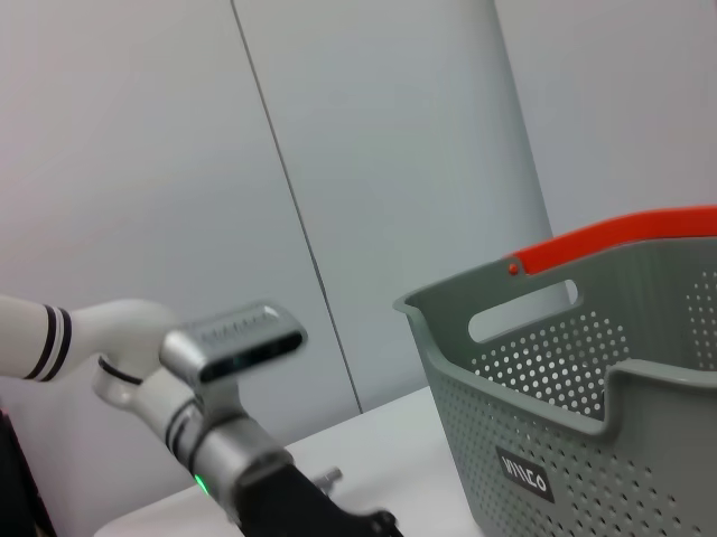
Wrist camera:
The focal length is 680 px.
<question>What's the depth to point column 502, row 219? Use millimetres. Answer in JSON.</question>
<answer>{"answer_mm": 974}</answer>
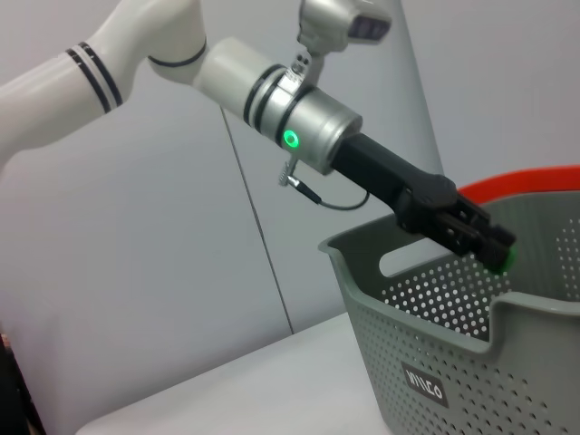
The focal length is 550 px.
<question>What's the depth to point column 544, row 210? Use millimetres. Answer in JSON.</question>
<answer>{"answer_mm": 591}</answer>
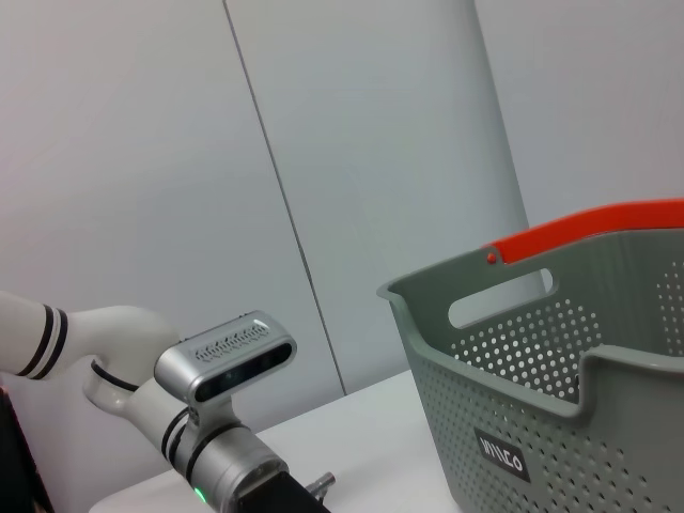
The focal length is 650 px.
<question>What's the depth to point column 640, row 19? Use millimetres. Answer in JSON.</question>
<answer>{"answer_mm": 672}</answer>
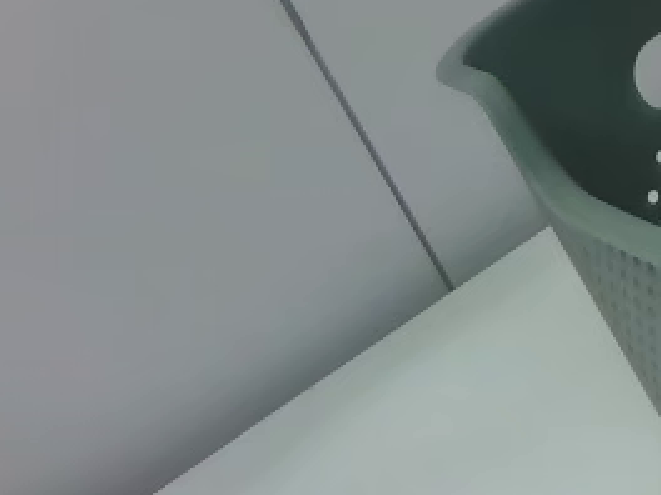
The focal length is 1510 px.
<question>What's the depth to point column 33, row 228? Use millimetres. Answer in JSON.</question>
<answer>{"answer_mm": 833}</answer>
